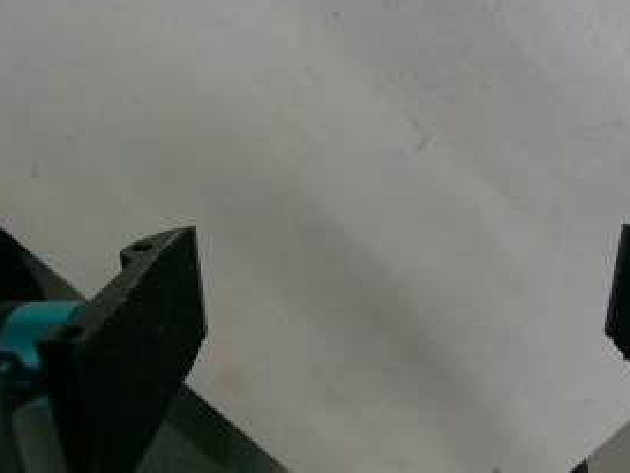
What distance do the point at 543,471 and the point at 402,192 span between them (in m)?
0.093

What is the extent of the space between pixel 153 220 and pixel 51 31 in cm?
5.6

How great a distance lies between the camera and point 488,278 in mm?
137

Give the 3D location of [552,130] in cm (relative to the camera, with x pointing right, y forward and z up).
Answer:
(6.4, 13.0, 2.9)

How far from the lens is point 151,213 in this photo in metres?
0.142

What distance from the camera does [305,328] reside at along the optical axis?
0.143m

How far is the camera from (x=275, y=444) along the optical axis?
148mm

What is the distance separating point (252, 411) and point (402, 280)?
0.058 metres

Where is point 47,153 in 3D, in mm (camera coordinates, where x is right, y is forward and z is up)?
(-72, 141, 23)

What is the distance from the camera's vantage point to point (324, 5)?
0.131m

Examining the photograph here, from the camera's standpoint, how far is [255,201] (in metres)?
0.139

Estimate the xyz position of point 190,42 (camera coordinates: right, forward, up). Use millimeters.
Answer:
(-33, 134, 51)

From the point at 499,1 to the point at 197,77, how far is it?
3.23 inches

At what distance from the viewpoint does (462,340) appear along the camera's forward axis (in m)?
0.140

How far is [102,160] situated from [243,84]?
0.143ft

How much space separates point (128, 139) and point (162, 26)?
0.031 meters

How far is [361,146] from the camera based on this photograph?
0.442ft

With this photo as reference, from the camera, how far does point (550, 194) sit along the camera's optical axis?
13.3 cm
